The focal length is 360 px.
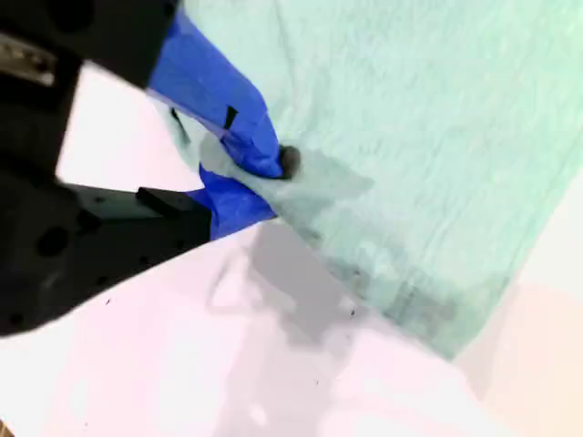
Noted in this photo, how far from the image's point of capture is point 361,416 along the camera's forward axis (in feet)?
0.396

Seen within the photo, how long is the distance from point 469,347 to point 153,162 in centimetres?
18.2

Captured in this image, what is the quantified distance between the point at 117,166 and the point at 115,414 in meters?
0.150

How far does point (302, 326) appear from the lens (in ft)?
0.451

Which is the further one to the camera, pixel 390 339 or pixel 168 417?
pixel 168 417

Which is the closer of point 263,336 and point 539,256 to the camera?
point 539,256

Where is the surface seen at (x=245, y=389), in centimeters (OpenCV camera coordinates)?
(-2.1, 7.1, 15.2)

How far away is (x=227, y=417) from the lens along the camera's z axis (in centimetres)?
15.6

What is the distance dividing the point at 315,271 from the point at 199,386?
3.36 inches

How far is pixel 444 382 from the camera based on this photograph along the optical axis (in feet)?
0.348

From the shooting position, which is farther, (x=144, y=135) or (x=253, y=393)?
(x=144, y=135)

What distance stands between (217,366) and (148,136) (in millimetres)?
136

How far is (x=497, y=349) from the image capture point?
9.9 cm

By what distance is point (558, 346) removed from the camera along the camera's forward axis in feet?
0.299

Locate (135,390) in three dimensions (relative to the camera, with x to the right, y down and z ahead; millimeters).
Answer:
(-89, 93, 199)

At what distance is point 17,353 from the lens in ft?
0.965

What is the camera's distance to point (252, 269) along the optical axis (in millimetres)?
155

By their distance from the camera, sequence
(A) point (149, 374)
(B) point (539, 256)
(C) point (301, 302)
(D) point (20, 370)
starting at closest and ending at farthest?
(B) point (539, 256)
(C) point (301, 302)
(A) point (149, 374)
(D) point (20, 370)

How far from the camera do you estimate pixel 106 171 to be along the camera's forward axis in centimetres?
23.6

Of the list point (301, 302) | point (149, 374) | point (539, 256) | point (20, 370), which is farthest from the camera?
point (20, 370)

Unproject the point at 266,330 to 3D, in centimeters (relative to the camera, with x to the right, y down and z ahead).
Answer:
(-1.1, 4.4, 14.8)

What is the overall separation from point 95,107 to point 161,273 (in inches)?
5.51

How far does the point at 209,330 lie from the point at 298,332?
5.1 centimetres
